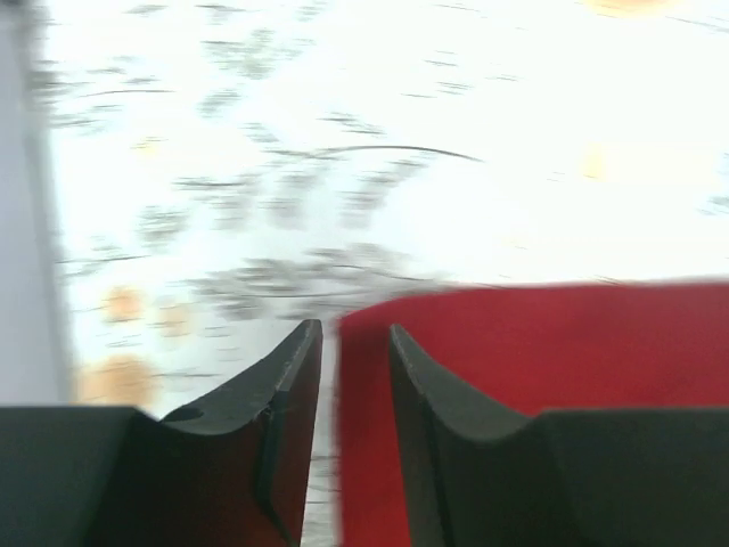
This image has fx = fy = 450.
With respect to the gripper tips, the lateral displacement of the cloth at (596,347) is 0.090 m right.
